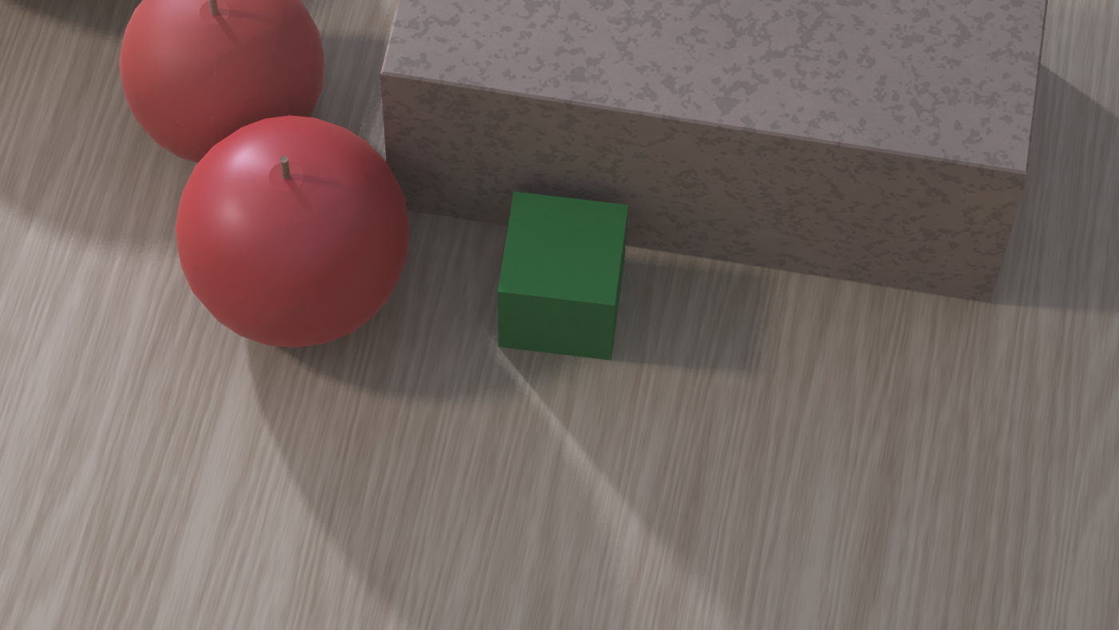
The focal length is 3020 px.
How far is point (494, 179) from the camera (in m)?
1.00
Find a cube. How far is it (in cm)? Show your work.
Position in the image: (562, 275)
Edges: (552, 353), (570, 198)
Size in the image = √((570 − 552)² + (353 − 198)²) = 156 px
Real size ≈ 5.2 cm
Distance from the camera = focal length × real size ÷ size in the image = 3020 × 5.2 ÷ 156 = 100.7 cm
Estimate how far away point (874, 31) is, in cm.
96.3
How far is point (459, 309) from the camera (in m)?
1.01
